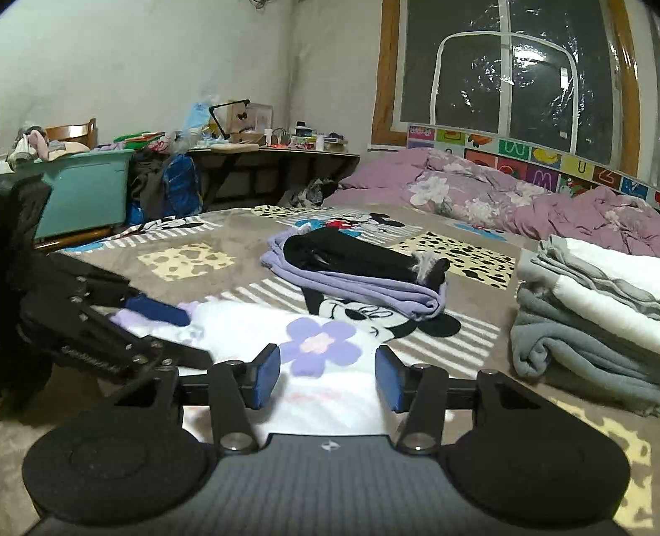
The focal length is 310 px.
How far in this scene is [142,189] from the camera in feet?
3.278

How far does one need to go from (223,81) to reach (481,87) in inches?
58.21

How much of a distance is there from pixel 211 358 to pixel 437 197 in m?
1.193

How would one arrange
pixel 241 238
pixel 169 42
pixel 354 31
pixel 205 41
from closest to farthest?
pixel 241 238
pixel 169 42
pixel 205 41
pixel 354 31

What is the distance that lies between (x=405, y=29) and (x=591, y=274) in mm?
1869

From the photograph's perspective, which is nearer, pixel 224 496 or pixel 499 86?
pixel 224 496

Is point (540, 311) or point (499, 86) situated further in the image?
point (499, 86)

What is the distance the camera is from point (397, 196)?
4.191ft

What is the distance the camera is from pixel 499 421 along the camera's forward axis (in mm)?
57

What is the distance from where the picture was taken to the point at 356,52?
5.350 feet

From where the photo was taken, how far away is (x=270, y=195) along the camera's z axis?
2136 mm

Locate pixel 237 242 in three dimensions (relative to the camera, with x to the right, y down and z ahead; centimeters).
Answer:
(-18.3, -5.0, 59.2)

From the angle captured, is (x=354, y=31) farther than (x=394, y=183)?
Yes

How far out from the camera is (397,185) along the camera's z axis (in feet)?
4.425

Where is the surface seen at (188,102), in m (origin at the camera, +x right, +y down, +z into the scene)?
(-0.798, -0.945, 1.443)

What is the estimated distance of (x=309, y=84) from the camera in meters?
1.893

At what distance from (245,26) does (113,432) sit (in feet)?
7.344

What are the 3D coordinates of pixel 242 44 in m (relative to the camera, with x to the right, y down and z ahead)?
(-0.559, -1.445, 1.559)

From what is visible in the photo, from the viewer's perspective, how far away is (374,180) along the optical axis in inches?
57.92

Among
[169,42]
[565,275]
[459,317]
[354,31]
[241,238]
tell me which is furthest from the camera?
[354,31]

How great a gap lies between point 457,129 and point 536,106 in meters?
0.458

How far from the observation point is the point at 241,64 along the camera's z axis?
63.70 inches

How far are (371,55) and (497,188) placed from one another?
1147mm
